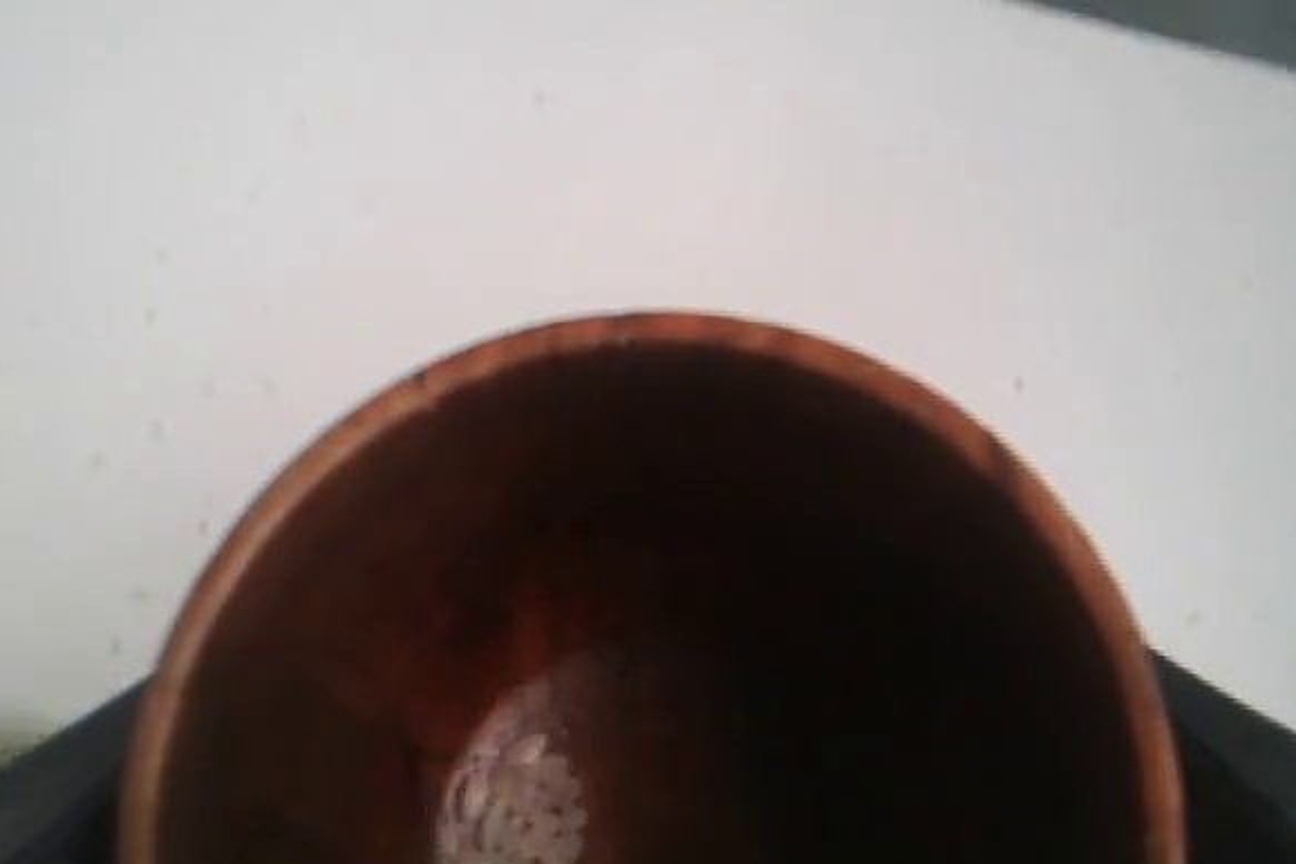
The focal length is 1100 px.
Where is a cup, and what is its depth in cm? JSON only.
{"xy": [643, 683], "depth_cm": 13.9}
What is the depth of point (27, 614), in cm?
28.7
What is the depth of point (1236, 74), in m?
0.389
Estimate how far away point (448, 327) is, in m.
0.329
